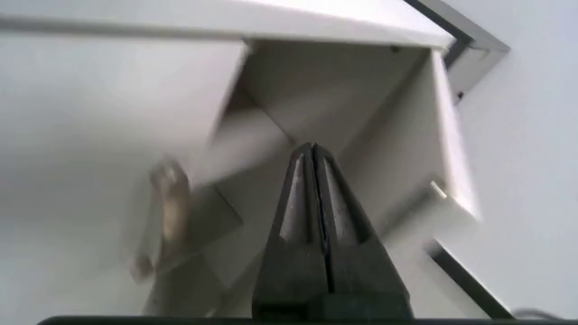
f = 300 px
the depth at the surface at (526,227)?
0.905 metres
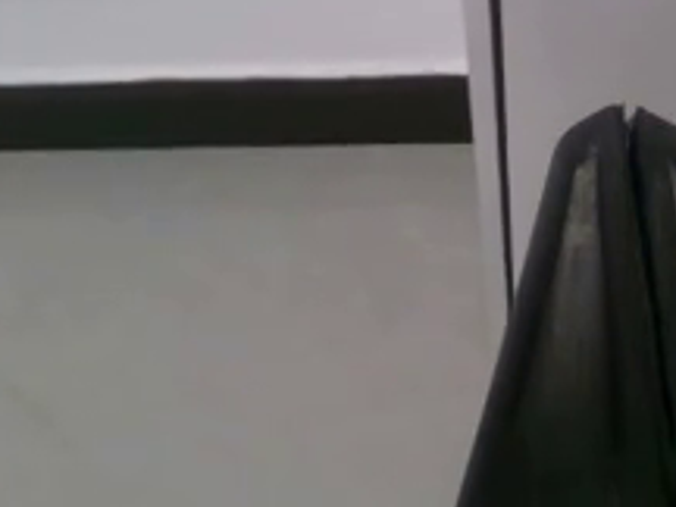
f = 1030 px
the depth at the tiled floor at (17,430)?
0.619 metres
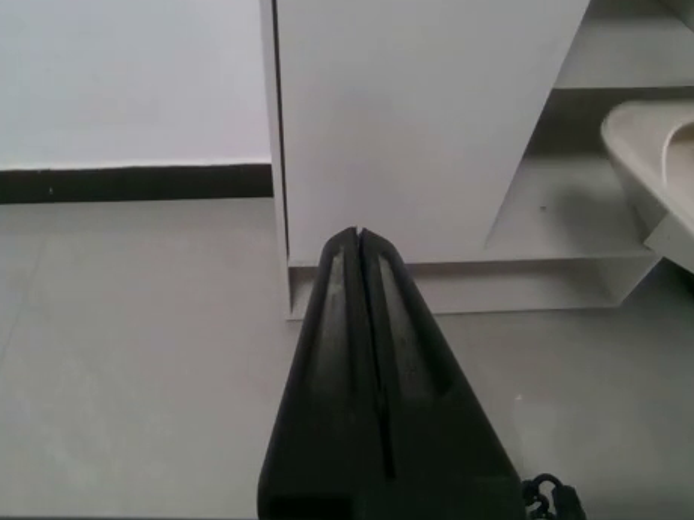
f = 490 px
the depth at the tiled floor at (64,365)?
0.565 metres
